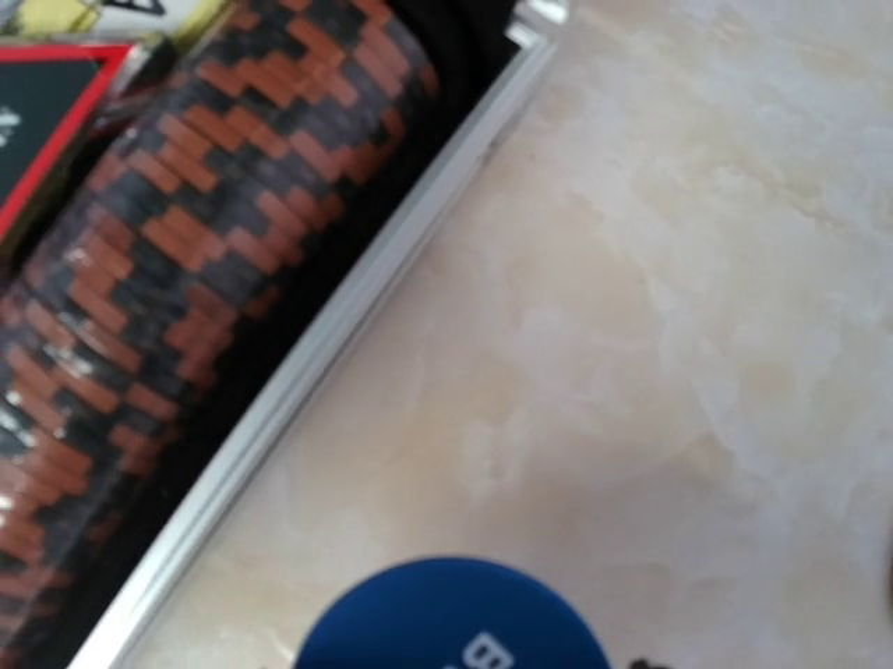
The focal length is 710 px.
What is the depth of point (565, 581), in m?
0.138
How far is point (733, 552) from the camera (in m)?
0.139
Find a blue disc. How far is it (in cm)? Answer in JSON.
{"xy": [448, 612], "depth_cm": 9.4}
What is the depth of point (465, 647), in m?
0.093
